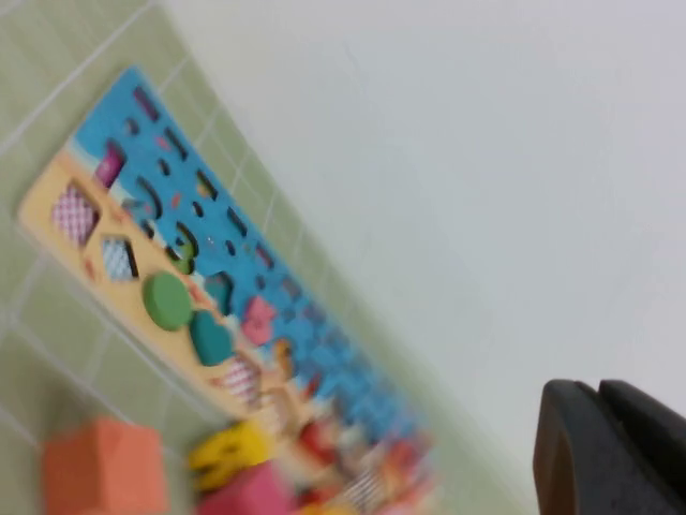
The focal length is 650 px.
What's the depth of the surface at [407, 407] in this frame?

70.9 centimetres

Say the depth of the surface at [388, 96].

59.3 centimetres

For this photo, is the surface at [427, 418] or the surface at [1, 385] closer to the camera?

The surface at [1, 385]

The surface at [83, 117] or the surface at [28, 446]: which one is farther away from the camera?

The surface at [83, 117]

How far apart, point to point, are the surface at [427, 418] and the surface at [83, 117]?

50.8 centimetres

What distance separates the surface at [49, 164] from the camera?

34.8 centimetres

